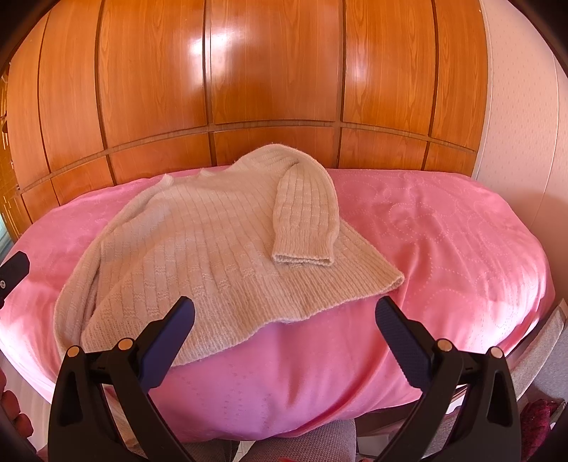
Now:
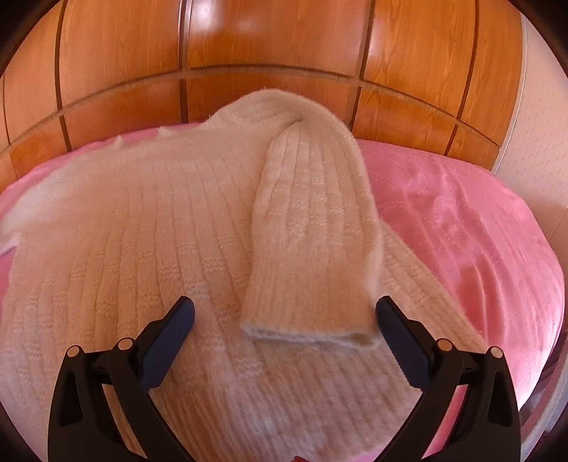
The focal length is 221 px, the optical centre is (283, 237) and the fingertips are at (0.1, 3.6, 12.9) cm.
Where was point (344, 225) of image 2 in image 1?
[319, 221]
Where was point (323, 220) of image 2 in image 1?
[308, 220]
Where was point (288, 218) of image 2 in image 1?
[290, 219]
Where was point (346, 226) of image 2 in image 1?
[319, 222]
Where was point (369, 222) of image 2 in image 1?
[332, 220]
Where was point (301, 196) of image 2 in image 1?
[297, 209]
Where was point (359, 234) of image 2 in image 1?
[326, 225]
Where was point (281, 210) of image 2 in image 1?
[286, 216]
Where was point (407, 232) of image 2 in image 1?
[359, 225]
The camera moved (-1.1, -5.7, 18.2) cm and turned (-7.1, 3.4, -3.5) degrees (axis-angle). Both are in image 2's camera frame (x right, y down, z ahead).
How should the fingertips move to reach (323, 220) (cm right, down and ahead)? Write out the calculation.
Same point in image 1: (308, 220)
Lens distortion: small
Corrected for the turn = (308, 220) rotated by (7.1, -3.4, 3.5) degrees = (297, 193)
Shift in y = 193 - 220 = -27 px
Pixels from centre = 193 - 237 = -44 px
Depth = (focal length × move down - pixels from centre × move ahead) / shift = (221 × (-5.7) - (-44) × 18.2) / (-27) = (-1259.7 - (-800.8)) / (-27) = -458.9 / (-27) = 17.0 cm
Right of the camera = (x - centre x) × depth / focal length = (323 - 283) × 17.0 / 221 = 3.1 cm
Down from the camera = (y - centre y) × depth / focal length = (220 - 237) × 17.0 / 221 = -1.3 cm
Offset = (right, down, depth) - fingertips = (3.1, -1.3, 17.0) - (0.1, 3.6, 12.9) = (3.0, -4.9, 4.1) cm
Between the fingers? no
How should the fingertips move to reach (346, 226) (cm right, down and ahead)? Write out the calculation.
Same point in image 1: (319, 222)
Lens distortion: small
Corrected for the turn = (319, 222) rotated by (7.1, -3.4, 3.5) degrees = (308, 196)
Shift in x = 308 - 346 = -38 px
Pixels from centre = 308 - 283 = 25 px
Depth = (focal length × move right - pixels from centre × move ahead) / shift = (221 × (-1.1) - 25 × 18.2) / (-38) = (-243.1 - 455) / (-38) = -698.1 / (-38) = 18.4 cm
Right of the camera ≈ 5.4 cm
Down from the camera ≈ -0.9 cm
Offset = (right, down, depth) - fingertips = (5.4, -0.9, 18.4) - (0.1, 3.6, 12.9) = (5.3, -4.5, 5.5) cm
Between the fingers? no
